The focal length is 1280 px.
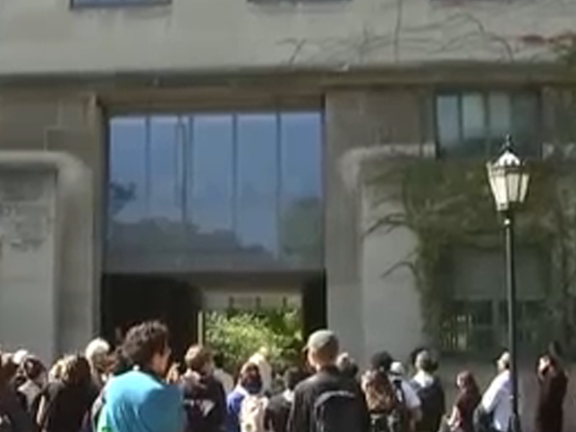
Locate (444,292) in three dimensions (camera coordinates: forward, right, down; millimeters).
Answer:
(24925, 3018, 1476)

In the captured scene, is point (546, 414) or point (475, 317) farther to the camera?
point (475, 317)

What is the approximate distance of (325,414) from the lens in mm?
8956

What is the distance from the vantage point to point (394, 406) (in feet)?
35.2

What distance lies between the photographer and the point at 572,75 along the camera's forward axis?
25.6 meters

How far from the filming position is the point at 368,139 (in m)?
25.5

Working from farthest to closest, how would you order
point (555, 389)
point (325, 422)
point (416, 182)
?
point (416, 182) → point (555, 389) → point (325, 422)

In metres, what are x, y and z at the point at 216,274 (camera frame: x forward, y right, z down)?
(26.72, -1.49, 1.22)

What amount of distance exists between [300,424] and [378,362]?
3233mm

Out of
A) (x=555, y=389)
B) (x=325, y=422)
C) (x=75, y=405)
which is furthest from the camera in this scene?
(x=555, y=389)

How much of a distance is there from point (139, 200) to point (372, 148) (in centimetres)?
492

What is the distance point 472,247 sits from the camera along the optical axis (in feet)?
82.7

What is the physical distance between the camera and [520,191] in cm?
1751

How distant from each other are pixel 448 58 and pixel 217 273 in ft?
21.0

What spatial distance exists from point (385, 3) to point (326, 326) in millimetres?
6674

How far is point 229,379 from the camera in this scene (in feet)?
63.2

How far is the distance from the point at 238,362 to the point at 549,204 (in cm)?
2494

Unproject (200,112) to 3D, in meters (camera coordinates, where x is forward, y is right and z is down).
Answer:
(26.61, -1.82, -2.16)

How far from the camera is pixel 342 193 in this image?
25339 millimetres

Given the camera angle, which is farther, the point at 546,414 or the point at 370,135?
the point at 370,135

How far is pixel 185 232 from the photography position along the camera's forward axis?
1028 inches

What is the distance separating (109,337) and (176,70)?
5.72 metres

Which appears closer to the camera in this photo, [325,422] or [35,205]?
[325,422]
